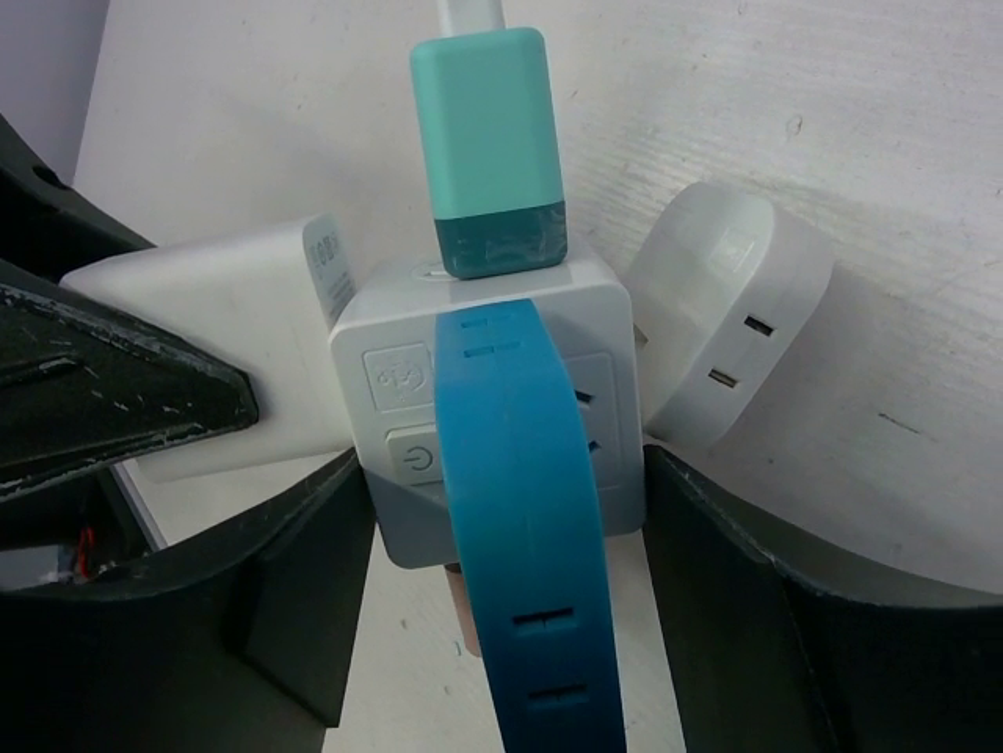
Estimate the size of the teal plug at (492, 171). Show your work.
Real size: about 4.4 cm
Edge pixels: (474, 33), (507, 274)
Apparent size = sqrt((507 - 474)^2 + (274 - 33)^2) = 243 px
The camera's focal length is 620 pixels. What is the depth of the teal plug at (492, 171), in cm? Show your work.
Depth = focal length * real size / apparent size = 620 * 4.4 / 243 = 11.2 cm
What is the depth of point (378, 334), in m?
0.12
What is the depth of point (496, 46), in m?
0.11
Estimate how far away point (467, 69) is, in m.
0.11
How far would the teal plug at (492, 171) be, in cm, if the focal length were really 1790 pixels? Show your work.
Depth = focal length * real size / apparent size = 1790 * 4.4 / 243 = 32.4 cm
